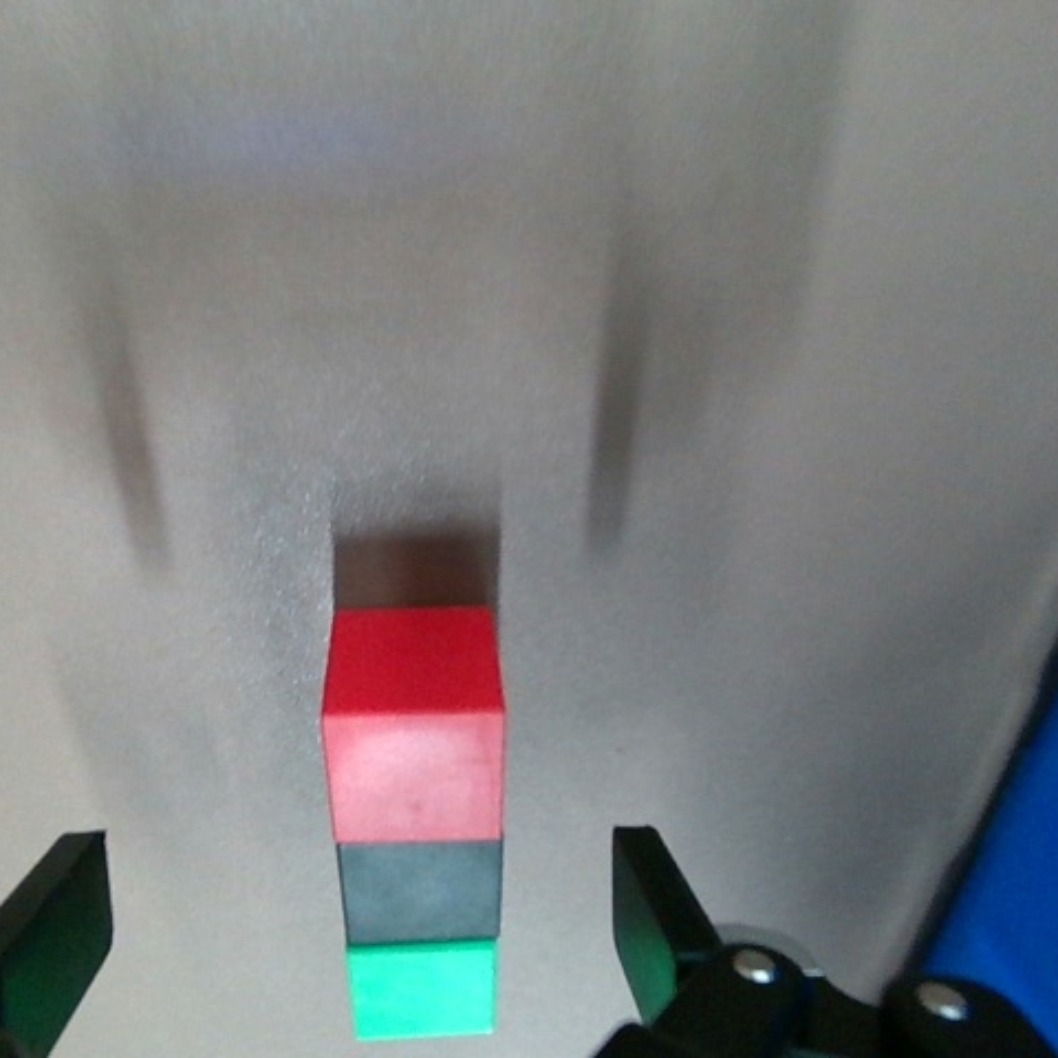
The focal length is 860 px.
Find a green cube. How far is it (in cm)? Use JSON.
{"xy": [415, 990], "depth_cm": 19.8}
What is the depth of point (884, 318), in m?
0.162
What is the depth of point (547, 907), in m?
0.244
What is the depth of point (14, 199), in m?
0.146
